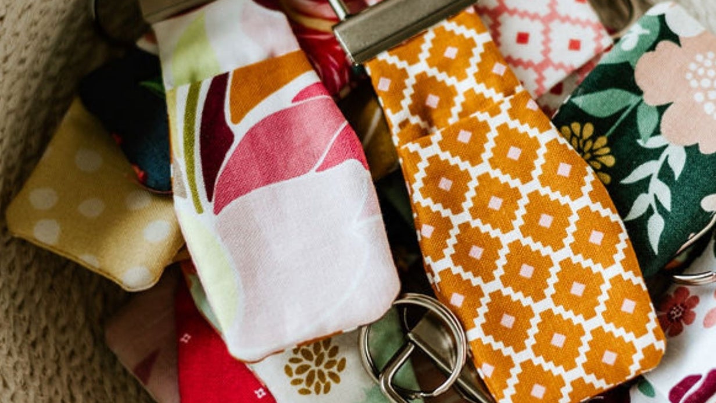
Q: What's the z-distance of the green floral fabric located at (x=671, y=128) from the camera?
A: 0.302 m
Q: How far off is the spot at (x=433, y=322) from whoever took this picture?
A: 0.304 m
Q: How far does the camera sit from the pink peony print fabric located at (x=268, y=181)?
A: 0.292 m
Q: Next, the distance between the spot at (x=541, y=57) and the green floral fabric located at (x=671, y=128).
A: 0.039 m
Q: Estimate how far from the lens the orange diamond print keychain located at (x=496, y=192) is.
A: 0.300 m
